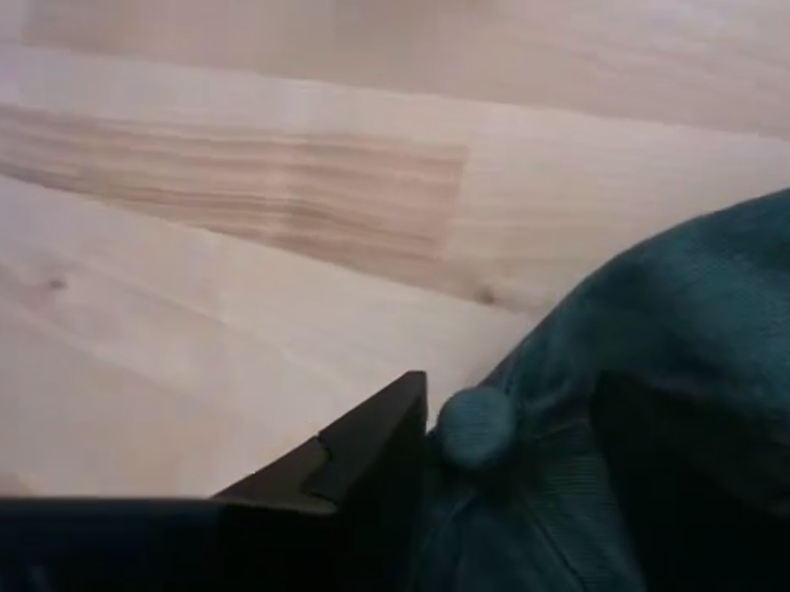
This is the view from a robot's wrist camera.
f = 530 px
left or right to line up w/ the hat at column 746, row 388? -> right
